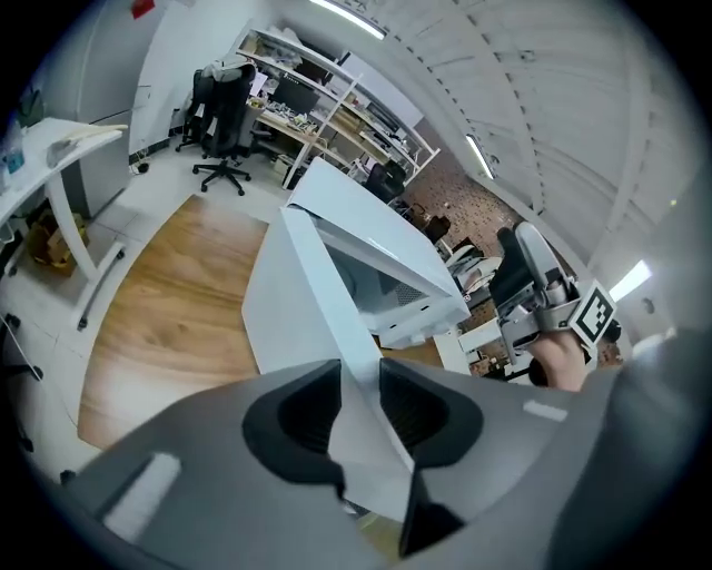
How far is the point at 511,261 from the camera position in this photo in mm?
209

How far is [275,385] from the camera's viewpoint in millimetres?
61

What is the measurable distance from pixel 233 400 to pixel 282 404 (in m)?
0.020

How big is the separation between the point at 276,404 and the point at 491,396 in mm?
81

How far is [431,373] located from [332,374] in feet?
0.177

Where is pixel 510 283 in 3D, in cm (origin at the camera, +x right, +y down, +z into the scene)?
(24.3, 0.5, 21.3)

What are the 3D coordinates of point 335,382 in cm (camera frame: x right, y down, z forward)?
(-1.3, 6.2, 9.2)

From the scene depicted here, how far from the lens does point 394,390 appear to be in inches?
3.25

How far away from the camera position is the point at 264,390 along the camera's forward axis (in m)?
0.057

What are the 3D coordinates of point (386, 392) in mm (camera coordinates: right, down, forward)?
(18, 71, 93)

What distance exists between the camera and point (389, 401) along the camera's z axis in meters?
0.088

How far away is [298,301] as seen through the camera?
0.131 metres

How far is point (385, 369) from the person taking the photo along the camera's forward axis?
0.091m

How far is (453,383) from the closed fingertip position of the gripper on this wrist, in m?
0.061

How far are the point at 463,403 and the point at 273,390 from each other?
74 millimetres

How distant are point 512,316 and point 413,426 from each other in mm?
244

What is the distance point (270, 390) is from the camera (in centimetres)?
5.7

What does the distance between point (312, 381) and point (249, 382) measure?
1.14 inches

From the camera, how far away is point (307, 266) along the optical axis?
0.410 feet
